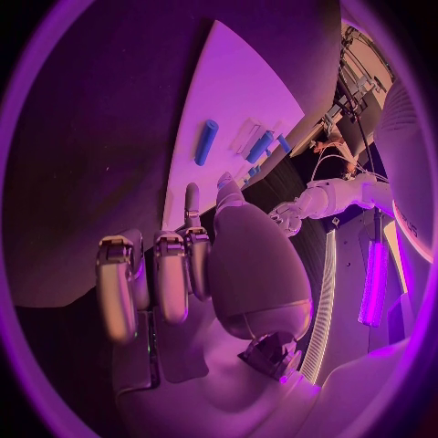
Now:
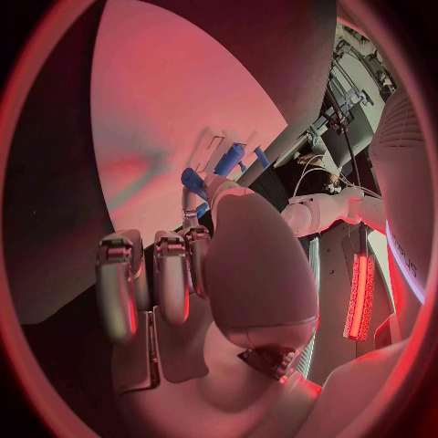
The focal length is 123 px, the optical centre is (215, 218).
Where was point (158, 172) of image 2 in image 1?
[210, 151]
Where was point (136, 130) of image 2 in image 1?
[208, 114]
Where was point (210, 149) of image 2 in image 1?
[250, 134]
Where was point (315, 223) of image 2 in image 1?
[331, 205]
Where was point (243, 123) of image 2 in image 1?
[271, 115]
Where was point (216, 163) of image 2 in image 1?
[252, 147]
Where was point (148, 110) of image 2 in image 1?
[218, 101]
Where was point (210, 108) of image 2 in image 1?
[253, 103]
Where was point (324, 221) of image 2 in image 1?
[339, 204]
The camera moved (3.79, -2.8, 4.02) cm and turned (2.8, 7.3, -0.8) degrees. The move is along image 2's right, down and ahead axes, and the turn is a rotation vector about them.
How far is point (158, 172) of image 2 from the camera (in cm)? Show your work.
In image 1: (210, 151)
Lens distortion: too large to triangulate
Depth ≈ 12.7 cm
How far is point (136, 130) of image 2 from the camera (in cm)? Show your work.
In image 1: (208, 114)
Lens distortion: too large to triangulate
Depth ≈ 7.0 cm
